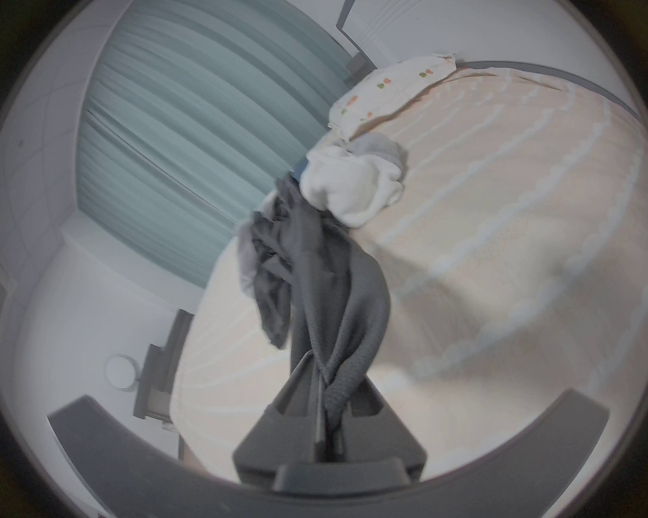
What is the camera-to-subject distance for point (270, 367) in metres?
0.26

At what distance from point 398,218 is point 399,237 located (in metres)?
0.03

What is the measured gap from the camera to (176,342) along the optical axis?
1.85 metres

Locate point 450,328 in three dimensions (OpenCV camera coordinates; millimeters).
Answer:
(102, 56, 116)

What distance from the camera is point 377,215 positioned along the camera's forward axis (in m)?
0.25

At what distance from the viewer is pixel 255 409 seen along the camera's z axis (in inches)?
8.82

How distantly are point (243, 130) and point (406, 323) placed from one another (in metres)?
1.56

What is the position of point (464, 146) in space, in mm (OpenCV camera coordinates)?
(198, -158, 176)

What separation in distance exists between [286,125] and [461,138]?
131.2 centimetres

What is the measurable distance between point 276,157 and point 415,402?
61.23 inches

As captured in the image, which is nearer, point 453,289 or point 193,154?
point 453,289

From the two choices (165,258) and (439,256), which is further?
(165,258)

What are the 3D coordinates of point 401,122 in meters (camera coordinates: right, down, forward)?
(0.189, -0.331, 0.334)

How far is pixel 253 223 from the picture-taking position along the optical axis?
358 millimetres

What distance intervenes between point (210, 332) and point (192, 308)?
90.28 inches

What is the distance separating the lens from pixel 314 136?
3.847ft

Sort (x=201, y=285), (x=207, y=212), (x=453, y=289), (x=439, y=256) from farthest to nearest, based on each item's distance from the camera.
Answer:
1. (x=201, y=285)
2. (x=207, y=212)
3. (x=439, y=256)
4. (x=453, y=289)

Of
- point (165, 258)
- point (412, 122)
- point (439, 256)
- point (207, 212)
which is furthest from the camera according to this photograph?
point (165, 258)

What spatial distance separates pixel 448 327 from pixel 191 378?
930 mm

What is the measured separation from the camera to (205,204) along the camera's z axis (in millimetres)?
1482

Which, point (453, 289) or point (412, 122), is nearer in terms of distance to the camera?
point (453, 289)

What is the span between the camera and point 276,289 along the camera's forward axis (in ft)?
1.07

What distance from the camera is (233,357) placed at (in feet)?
1.18
